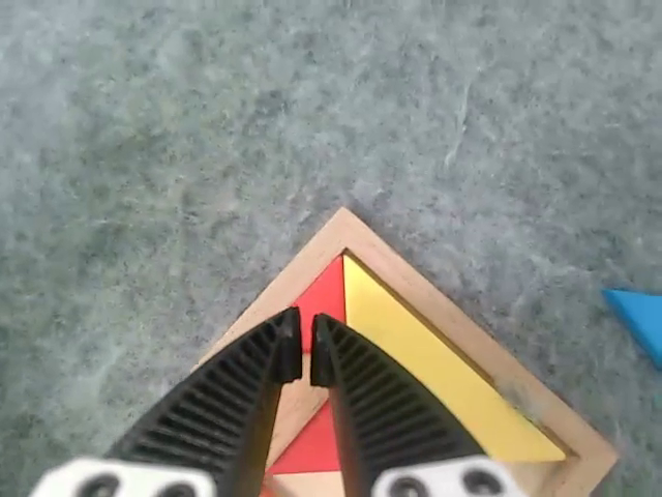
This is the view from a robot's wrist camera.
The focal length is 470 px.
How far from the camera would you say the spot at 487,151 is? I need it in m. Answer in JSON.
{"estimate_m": 0.170}
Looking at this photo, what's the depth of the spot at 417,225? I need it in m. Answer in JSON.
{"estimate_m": 0.169}
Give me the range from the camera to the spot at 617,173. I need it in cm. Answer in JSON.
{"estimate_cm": 16.9}
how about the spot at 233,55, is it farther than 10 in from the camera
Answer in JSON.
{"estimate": false}
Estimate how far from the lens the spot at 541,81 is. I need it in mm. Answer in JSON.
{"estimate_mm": 172}
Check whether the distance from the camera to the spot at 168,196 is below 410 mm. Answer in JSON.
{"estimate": true}
